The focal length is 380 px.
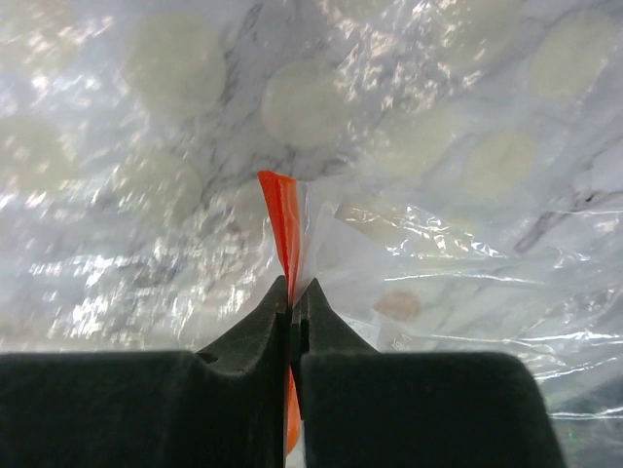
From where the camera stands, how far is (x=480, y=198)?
165 millimetres

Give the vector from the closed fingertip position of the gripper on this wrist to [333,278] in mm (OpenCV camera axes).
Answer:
(16, 2, 32)

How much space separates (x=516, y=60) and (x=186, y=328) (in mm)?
178

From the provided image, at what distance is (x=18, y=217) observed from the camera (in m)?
0.138

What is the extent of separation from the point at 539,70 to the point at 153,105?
13.2 cm

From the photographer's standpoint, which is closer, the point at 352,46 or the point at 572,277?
the point at 352,46

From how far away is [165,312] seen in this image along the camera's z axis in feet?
0.585

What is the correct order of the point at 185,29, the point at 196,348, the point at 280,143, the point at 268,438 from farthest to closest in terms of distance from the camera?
the point at 196,348
the point at 280,143
the point at 185,29
the point at 268,438

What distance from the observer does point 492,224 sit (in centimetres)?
17.6

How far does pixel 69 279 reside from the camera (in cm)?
15.8

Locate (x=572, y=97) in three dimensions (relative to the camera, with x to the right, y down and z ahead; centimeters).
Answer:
(9.7, -5.1, 14.2)

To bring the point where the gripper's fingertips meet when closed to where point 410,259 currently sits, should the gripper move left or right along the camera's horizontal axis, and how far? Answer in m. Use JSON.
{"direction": "right", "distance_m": 0.053}

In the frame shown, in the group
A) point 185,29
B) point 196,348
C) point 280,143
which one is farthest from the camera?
point 196,348

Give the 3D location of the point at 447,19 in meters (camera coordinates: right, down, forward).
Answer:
(0.042, -0.067, 0.119)

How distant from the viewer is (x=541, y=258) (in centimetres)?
19.6

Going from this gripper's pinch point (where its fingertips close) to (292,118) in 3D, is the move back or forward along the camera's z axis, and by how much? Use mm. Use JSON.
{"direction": "back", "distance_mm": 19}

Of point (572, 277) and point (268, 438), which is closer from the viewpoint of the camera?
point (268, 438)

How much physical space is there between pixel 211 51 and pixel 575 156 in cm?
14.9

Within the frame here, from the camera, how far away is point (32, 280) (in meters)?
0.156

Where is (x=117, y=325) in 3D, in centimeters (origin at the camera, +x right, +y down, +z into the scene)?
(-9.2, 4.2, 17.9)

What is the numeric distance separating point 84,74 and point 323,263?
0.371ft

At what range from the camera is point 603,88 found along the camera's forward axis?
141 millimetres

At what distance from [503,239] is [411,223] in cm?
5.1

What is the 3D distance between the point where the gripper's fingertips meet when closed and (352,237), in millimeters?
35

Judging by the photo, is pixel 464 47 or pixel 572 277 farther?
pixel 572 277

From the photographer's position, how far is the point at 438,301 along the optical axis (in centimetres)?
20.4

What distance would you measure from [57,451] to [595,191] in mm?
209
